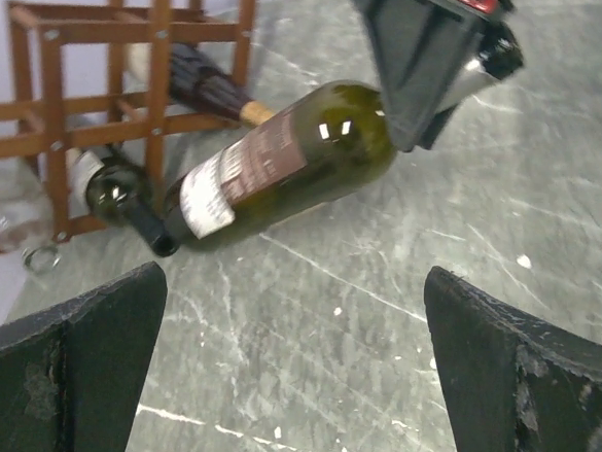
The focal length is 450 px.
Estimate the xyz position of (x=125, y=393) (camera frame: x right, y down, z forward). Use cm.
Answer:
(-4.6, 4.4, 11.8)

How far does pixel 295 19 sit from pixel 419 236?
0.408 m

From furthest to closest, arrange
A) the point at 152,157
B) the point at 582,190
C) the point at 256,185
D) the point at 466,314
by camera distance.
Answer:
the point at 152,157
the point at 582,190
the point at 256,185
the point at 466,314

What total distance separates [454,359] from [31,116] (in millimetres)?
532

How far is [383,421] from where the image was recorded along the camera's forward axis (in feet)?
1.107

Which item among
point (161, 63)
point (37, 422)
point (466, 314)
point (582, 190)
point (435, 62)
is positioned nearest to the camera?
point (37, 422)

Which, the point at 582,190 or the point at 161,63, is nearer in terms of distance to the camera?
the point at 582,190

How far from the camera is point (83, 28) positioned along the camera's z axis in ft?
1.371

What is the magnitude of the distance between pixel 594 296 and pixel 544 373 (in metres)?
0.296

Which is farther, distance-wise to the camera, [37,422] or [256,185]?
[256,185]

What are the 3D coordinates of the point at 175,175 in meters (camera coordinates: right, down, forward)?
(-0.165, -0.066, 0.588)

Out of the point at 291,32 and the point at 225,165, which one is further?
the point at 291,32

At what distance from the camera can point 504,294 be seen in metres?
0.340

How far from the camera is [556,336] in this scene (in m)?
0.088

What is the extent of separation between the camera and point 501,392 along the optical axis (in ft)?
0.288

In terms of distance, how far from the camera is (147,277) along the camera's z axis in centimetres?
13.3

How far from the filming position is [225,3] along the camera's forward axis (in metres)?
0.781

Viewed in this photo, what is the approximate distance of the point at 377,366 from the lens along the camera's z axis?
0.358 meters

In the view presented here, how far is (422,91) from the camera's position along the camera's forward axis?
0.796ft

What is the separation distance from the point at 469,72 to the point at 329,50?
365 mm

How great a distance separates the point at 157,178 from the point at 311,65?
0.241 metres

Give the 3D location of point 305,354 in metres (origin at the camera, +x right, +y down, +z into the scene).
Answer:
(0.004, 0.113, 0.391)

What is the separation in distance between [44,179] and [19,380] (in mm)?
454
